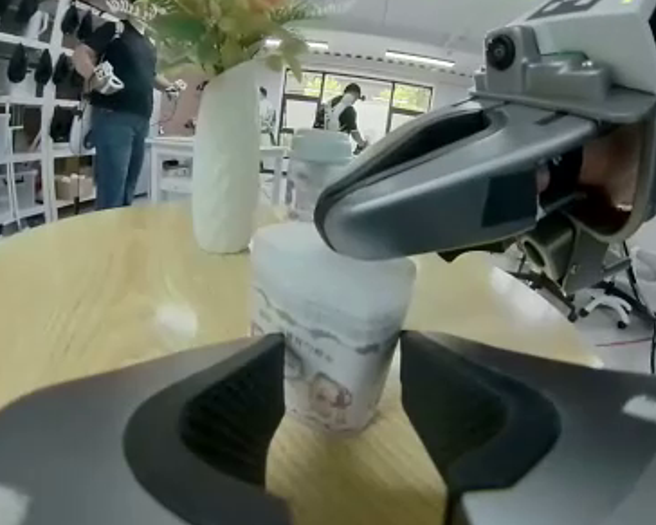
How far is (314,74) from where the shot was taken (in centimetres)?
425.6

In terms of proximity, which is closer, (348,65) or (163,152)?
(163,152)

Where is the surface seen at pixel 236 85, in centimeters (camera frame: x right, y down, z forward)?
(-9.4, -17.0, 22.4)

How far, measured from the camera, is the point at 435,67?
409.2 centimetres

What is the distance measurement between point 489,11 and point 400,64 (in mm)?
2212

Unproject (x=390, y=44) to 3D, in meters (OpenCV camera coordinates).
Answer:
(1.048, -3.676, 3.580)

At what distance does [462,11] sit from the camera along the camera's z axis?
2347 mm

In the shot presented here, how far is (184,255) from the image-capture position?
0.896 ft

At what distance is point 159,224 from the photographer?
1.110ft

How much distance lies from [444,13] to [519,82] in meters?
4.29

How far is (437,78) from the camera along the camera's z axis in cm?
425.6

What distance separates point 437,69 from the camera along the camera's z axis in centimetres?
418.9

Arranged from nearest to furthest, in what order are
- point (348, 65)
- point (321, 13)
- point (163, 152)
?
point (321, 13), point (163, 152), point (348, 65)

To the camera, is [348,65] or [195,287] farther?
[348,65]

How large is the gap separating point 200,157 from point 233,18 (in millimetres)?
137

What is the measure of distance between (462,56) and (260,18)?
5.31m

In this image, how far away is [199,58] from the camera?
19.0 cm
